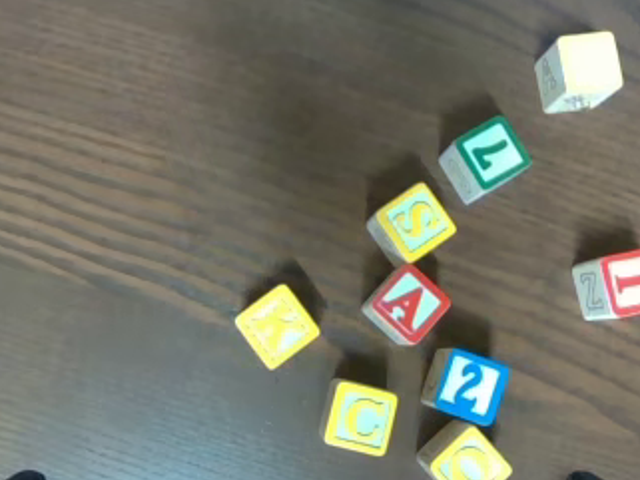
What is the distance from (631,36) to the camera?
1.240 ft

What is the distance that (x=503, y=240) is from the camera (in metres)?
0.351

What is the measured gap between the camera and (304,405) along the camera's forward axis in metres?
0.327

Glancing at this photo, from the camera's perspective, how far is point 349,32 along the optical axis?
1.191 ft

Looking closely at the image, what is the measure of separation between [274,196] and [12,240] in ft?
0.449

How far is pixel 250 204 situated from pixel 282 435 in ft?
0.396

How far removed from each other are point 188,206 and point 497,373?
17.6cm

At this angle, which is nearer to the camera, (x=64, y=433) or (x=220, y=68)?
(x=64, y=433)

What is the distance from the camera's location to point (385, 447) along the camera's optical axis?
0.299 metres

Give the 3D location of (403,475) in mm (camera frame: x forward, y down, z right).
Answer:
(326, 121, 43)

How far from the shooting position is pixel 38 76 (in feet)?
1.128

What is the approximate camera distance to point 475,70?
0.366 m

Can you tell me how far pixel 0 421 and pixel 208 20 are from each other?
0.236 meters

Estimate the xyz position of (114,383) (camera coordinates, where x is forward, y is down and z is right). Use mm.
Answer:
(321, 73, -104)

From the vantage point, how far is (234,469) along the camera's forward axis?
31.9cm

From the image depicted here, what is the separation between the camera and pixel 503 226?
353 mm

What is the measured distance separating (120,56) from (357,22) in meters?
0.130

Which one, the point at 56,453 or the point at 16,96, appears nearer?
the point at 56,453

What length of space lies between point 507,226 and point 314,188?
0.106 m

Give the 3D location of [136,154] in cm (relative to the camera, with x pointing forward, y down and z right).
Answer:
(34.1, -4.5, -9.7)

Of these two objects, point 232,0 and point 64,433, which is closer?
point 64,433
